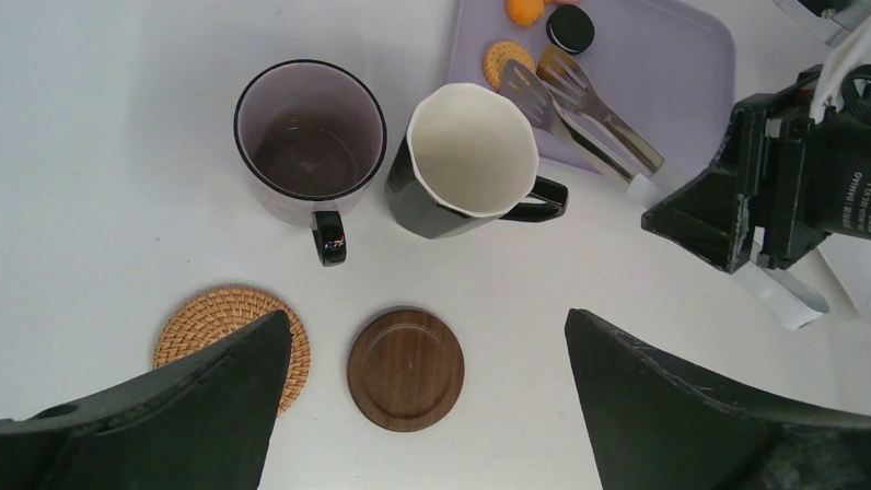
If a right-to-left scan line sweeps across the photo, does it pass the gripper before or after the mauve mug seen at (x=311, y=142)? Before
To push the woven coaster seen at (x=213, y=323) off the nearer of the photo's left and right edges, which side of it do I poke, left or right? Right
